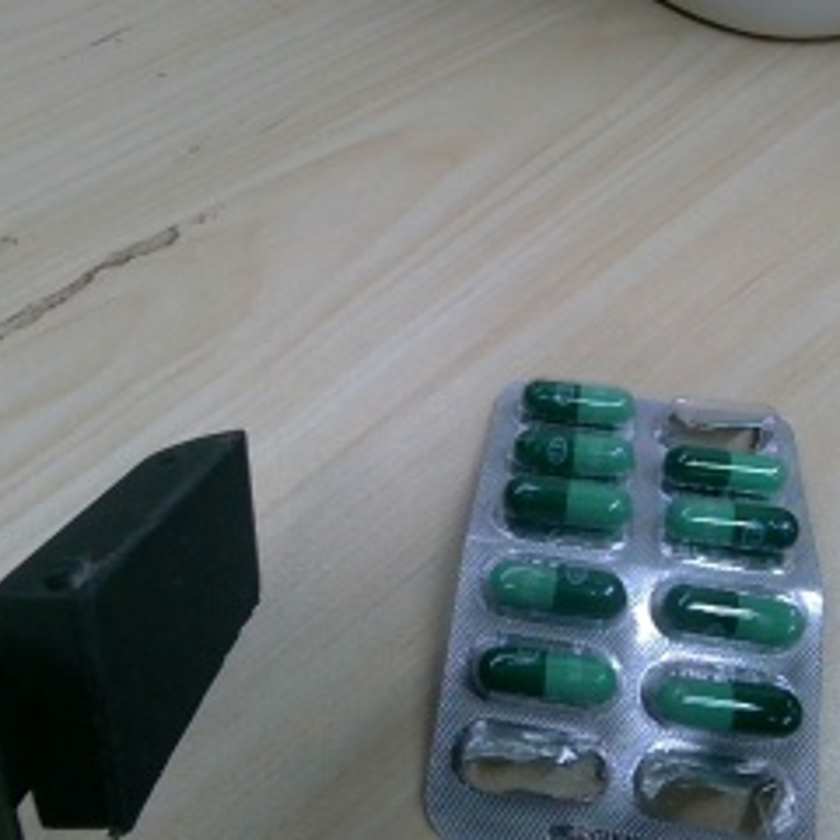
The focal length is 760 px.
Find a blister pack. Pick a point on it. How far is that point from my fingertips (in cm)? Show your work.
Where the fingertips would meet: pixel (558, 470), depth ≈ 11.4 cm
Blister pack: pixel (635, 614), depth ≈ 12.6 cm
Forward = object depth − fingertip depth = 12.6 − 11.4 = 1.2 cm
Right of the fingertips ≈ 1.4 cm
Down from the fingertips ≈ 2.5 cm
Distance = √(forward² + right² + down²) = √(1.2² + 1.4² + 2.5²) = 3.1 cm
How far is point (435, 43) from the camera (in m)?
0.214
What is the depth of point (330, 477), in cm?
14.8
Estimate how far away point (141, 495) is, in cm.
7.6
